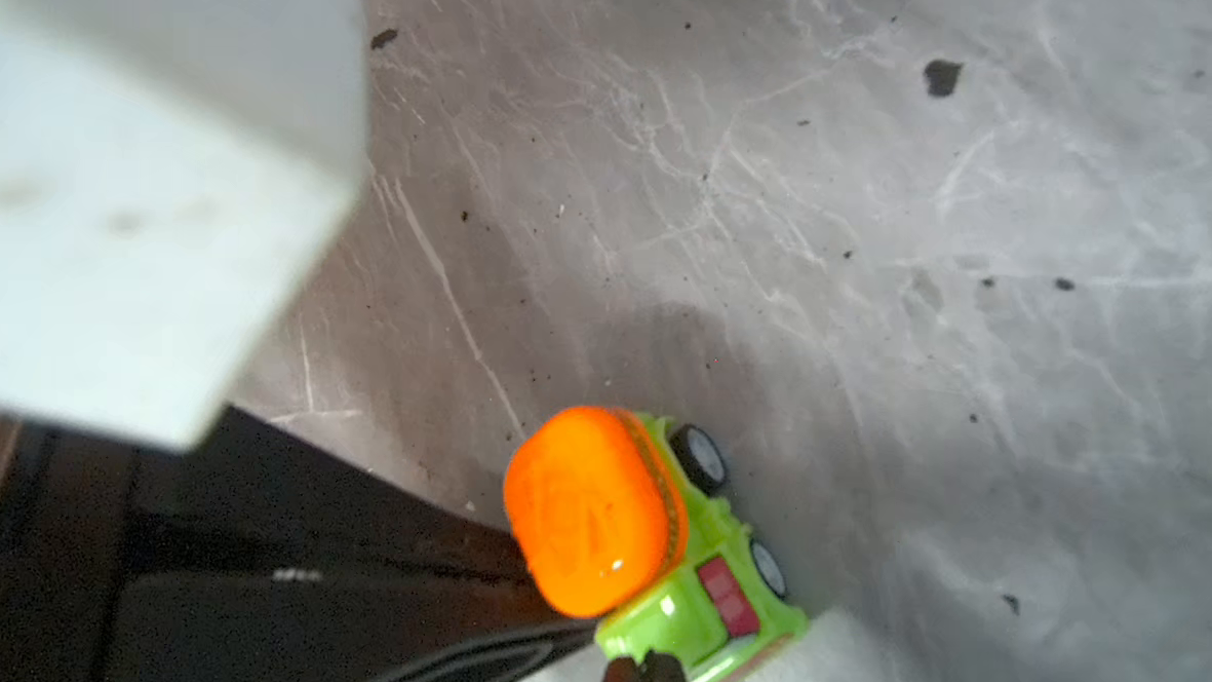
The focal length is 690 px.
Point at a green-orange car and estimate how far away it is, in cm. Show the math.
Pixel: (634, 539)
Endpoints: (549, 599), (728, 505)
Size in the image = sqrt((728 - 549)^2 + (599 - 505)^2) = 202 px
True size: about 3.4 cm
Depth = focal length * true size / size in the image = 690 * 3.4 / 202 = 11.6 cm
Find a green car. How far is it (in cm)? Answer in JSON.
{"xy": [715, 612], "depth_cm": 10.9}
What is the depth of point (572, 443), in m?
0.113
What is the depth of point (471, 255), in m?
0.178
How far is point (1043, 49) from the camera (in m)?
0.120
